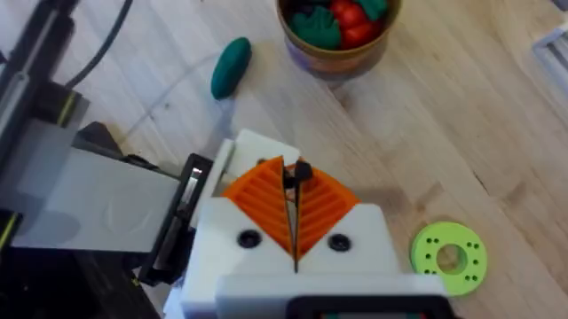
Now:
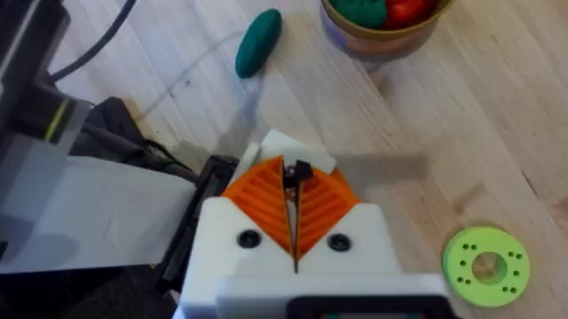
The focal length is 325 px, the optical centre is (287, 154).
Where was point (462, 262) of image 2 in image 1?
[428, 255]
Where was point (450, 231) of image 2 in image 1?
[414, 228]
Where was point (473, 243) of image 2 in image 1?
[435, 237]
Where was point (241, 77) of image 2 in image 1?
[217, 98]
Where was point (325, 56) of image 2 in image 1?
[292, 76]
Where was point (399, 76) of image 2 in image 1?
[358, 92]
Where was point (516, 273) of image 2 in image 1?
[475, 262]
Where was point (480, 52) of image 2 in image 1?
[426, 68]
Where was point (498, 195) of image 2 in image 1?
[453, 192]
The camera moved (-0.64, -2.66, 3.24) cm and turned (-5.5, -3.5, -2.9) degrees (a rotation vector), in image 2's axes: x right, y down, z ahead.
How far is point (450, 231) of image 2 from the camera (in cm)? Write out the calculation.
Match in image 1: (414, 228)
Lens distortion: small
Without the rotation = (414, 228) rotated by (5.5, 3.5, 2.9) degrees = (432, 204)
Shift in y = 204 - 231 = -27 px
Pixels from centre = 204 - 154 = 50 px
Depth = (focal length * move down - pixels from centre * move ahead) / shift = (325 * (-2.66) - 50 * 3.24) / (-27) = (-864.5 - 162) / (-27) = -1026.5 / (-27) = 38.0 cm
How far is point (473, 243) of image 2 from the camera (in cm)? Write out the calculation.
Match in image 1: (435, 237)
Lens distortion: small
Without the rotation = (435, 237) rotated by (5.5, 3.5, 2.9) degrees = (453, 214)
Shift in y = 214 - 243 = -29 px
Pixels from centre = 214 - 154 = 60 px
Depth = (focal length * move down - pixels from centre * move ahead) / shift = (325 * (-2.66) - 60 * 3.24) / (-29) = (-864.5 - 194.4) / (-29) = -1058.9 / (-29) = 36.5 cm
